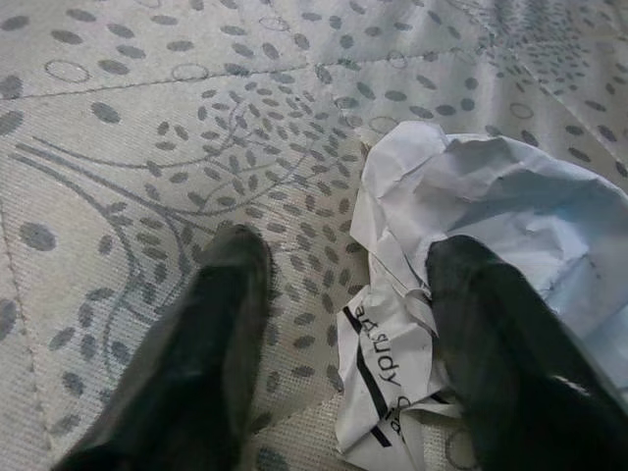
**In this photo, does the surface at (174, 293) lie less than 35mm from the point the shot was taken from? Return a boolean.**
False

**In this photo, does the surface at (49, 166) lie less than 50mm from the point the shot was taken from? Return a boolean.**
False

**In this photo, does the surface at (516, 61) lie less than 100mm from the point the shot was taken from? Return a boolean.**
False

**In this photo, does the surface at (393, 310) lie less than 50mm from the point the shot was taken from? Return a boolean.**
False

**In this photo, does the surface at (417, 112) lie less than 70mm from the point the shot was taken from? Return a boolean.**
False

